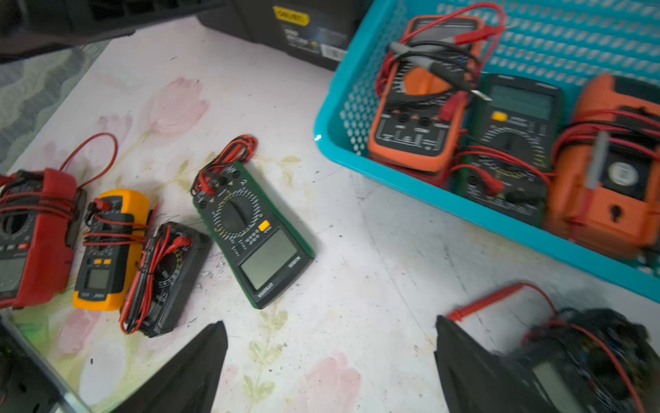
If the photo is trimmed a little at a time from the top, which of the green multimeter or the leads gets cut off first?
the leads
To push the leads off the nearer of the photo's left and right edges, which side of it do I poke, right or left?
right
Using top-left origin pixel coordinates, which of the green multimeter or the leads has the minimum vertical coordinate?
the leads
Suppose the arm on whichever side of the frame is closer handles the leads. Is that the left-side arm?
yes
